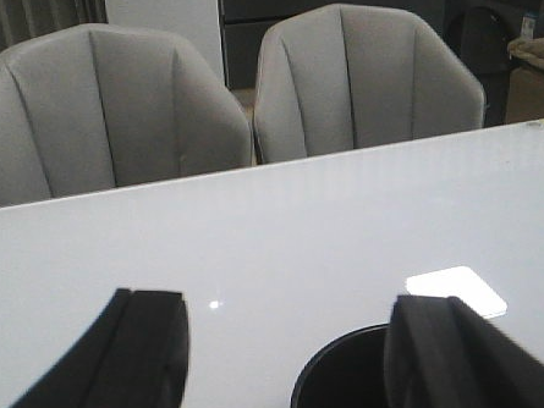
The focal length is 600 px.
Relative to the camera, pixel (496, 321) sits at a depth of 58 centimeters.
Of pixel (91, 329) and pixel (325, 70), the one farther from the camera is pixel (325, 70).
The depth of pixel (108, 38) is 112 centimeters.
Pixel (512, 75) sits 190 centimeters from the camera.
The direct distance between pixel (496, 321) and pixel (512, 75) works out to 153 centimeters.
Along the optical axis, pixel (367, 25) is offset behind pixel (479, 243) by 53 centimeters.
